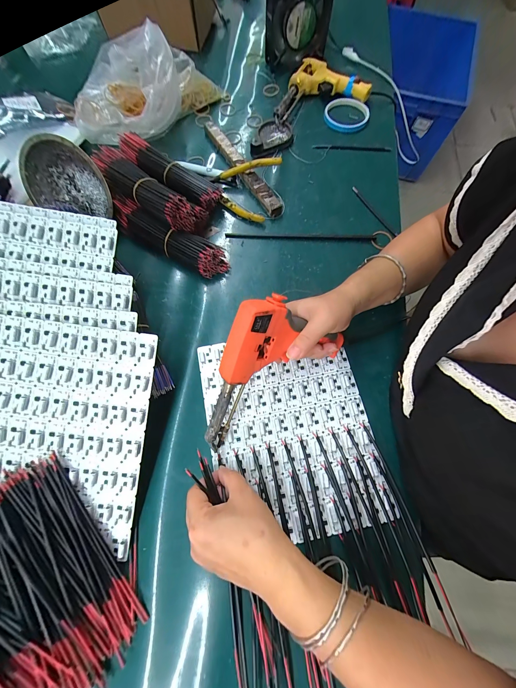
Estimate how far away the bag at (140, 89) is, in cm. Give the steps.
Edges: (76, 126), (190, 57)
True size ≈ 21.9 cm
Apparent size = √((190 - 76)² + (126 - 57)²) = 133 px
Focal length ≈ 250 px
Depth = focal length · true size / apparent size = 250 · 21.9 / 133 = 41.2 cm
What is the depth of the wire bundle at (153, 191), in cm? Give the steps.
Edges: (91, 155), (200, 231)
True size ≈ 19.8 cm
Apparent size = √((200 - 91)² + (231 - 155)²) = 133 px
Depth = focal length · true size / apparent size = 250 · 19.8 / 133 = 37.2 cm
